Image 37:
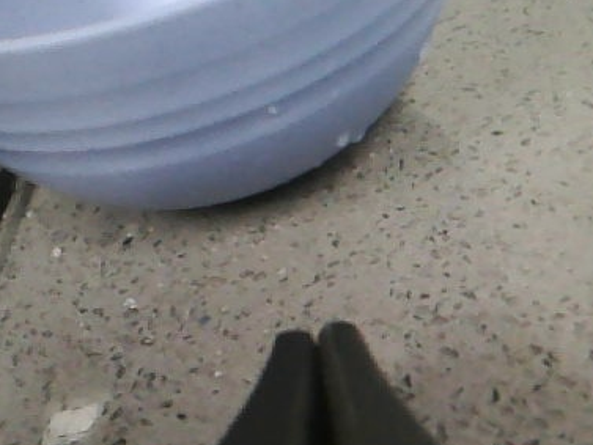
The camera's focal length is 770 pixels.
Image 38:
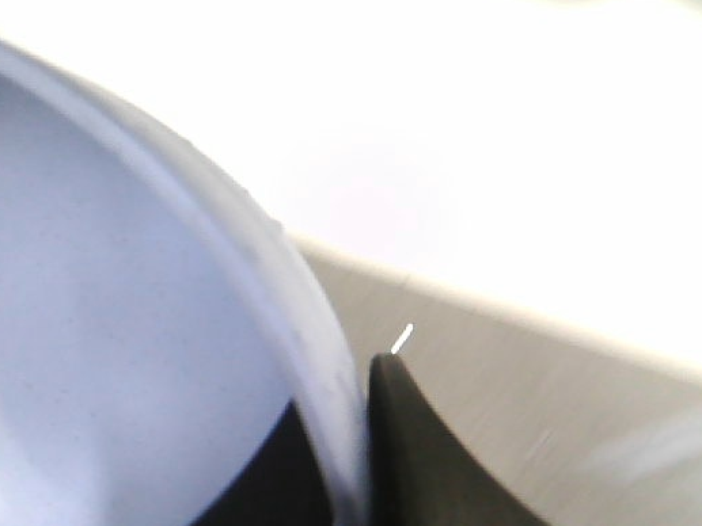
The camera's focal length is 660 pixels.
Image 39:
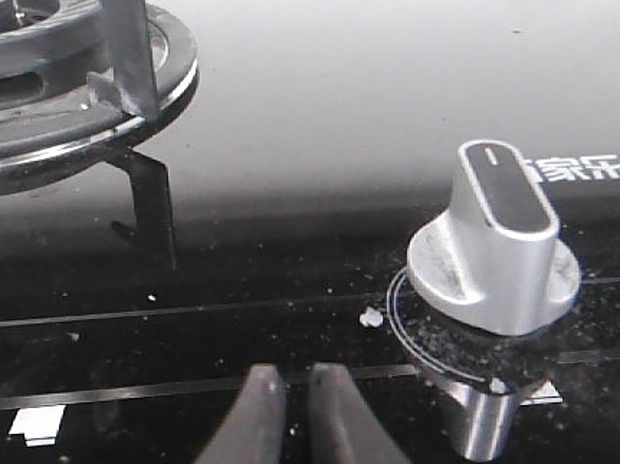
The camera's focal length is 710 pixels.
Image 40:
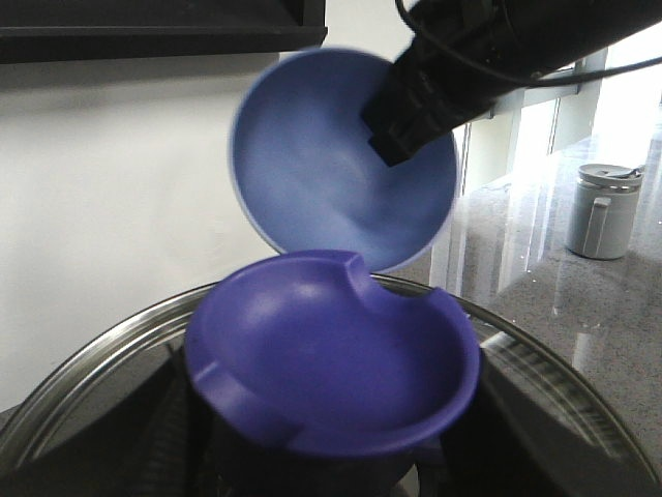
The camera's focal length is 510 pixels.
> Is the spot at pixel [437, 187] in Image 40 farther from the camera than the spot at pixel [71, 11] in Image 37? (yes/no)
yes
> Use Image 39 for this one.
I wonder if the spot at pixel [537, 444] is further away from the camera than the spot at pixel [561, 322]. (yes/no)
no
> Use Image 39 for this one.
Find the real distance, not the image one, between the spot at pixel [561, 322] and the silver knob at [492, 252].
4.3 centimeters
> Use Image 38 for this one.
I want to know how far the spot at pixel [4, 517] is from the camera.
15.2 centimeters
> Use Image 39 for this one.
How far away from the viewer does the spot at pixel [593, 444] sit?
16.4 centimeters
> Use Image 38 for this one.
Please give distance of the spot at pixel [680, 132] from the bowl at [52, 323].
38.9 centimeters
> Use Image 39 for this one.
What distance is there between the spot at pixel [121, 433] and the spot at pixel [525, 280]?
10.1 centimeters
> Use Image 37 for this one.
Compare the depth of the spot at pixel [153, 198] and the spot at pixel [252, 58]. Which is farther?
the spot at pixel [153, 198]
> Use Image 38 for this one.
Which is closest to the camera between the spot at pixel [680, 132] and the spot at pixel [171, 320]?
the spot at pixel [171, 320]
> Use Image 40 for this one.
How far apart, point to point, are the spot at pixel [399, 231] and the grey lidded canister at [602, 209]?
48.8 centimeters
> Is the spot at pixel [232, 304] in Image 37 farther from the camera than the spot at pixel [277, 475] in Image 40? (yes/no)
yes
